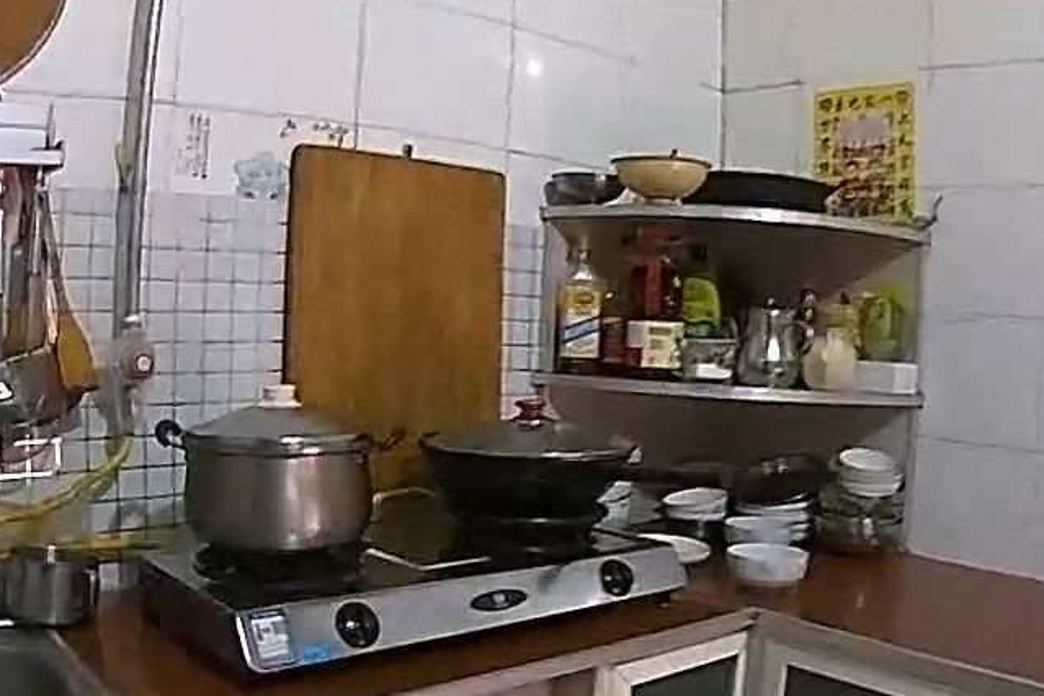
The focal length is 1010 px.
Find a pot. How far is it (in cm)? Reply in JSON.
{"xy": [280, 476], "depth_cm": 117.9}
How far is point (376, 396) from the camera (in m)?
1.670
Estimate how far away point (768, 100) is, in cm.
211.1
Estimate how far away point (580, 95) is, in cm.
191.5
